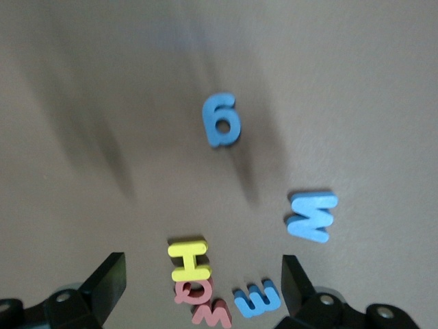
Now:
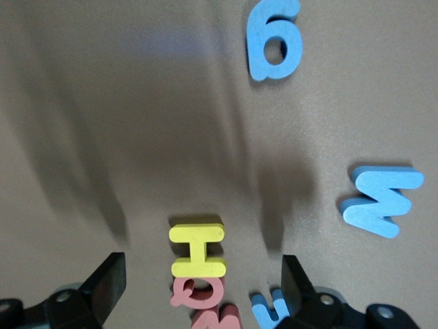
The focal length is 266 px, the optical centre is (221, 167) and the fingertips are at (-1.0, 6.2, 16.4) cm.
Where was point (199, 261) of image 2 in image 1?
[190, 269]
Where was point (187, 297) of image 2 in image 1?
[186, 296]
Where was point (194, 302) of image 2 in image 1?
[191, 299]
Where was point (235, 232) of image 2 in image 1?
[215, 245]
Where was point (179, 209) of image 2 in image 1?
[174, 232]
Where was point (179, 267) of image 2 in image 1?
[177, 274]
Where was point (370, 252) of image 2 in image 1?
[311, 254]
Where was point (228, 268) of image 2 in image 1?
[213, 272]
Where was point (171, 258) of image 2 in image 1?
[171, 268]
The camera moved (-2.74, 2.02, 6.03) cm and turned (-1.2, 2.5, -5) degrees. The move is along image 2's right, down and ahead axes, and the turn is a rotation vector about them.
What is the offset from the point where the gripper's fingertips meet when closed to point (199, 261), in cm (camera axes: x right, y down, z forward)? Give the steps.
Match in image 1: (190, 269)
Lens distortion: small
With the camera's turn undone = (190, 269) rotated by (1.2, -2.5, 5) degrees = (170, 260)
Disparity in x = 170 - 199 = -29 px
Pixels from centre = 170 - 221 = -51 px
Depth = (focal length * move right - pixels from centre * move ahead) / disparity = (266 * (-2.74) - (-51) * 6.03) / (-29) = (-728.84 - (-307.53)) / (-29) = -421.31 / (-29) = 14.5 cm
Right of the camera = (x - centre x) * depth / focal length = (199 - 221) * 14.5 / 266 = -1.2 cm
Down from the camera = (y - centre y) * depth / focal length = (261 - 167) * 14.5 / 266 = 5.1 cm
Offset = (right, down, depth) - fingertips = (-1.2, 5.1, 14.5) - (-1.0, 6.2, 16.4) = (-0.2, -1.1, -1.9) cm
Between the fingers? maybe
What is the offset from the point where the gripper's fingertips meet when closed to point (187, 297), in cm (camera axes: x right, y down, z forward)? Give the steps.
Match in image 1: (186, 296)
Lens distortion: small
With the camera's turn undone = (186, 296) rotated by (1.2, -2.5, 5) degrees = (164, 286)
Disparity in x = 164 - 187 = -23 px
Pixels from centre = 164 - 221 = -57 px
Depth = (focal length * move right - pixels from centre * move ahead) / disparity = (266 * (-2.74) - (-57) * 6.03) / (-23) = (-728.84 - (-343.71)) / (-23) = -385.13 / (-23) = 16.7 cm
Right of the camera = (x - centre x) * depth / focal length = (187 - 221) * 16.7 / 266 = -2.1 cm
Down from the camera = (y - centre y) * depth / focal length = (297 - 167) * 16.7 / 266 = 8.2 cm
Offset = (right, down, depth) - fingertips = (-2.1, 8.2, 16.7) - (-1.0, 6.2, 16.4) = (-1.1, 2.0, 0.3) cm
Between the fingers? no
